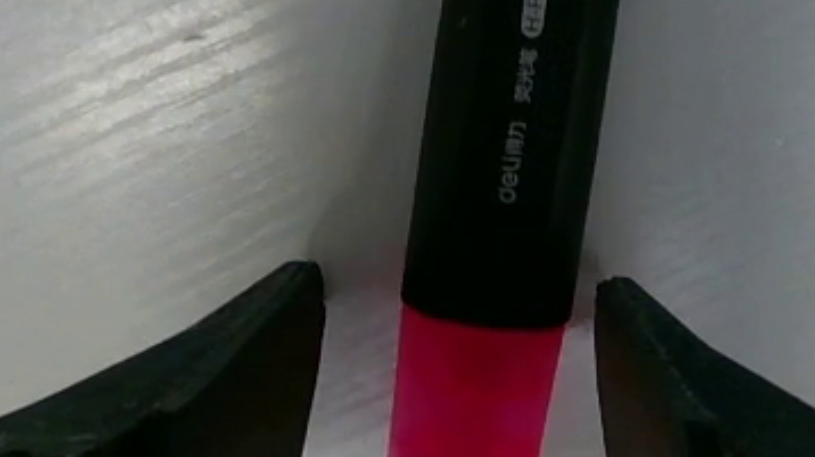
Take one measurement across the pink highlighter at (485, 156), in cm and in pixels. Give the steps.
Physical size ≈ 2.6 cm
Edges: (421, 147), (592, 171)
Size in pixels = √((592 - 421)² + (171 - 147)²) = 173 px
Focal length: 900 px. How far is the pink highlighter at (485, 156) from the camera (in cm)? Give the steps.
Depth = focal length × physical size / size in pixels = 900 × 2.6 / 173 = 13.5 cm
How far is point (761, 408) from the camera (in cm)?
8.8
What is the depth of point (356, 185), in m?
0.15
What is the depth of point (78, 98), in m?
0.14
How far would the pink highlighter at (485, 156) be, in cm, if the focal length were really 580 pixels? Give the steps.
Depth = focal length × physical size / size in pixels = 580 × 2.6 / 173 = 8.7 cm
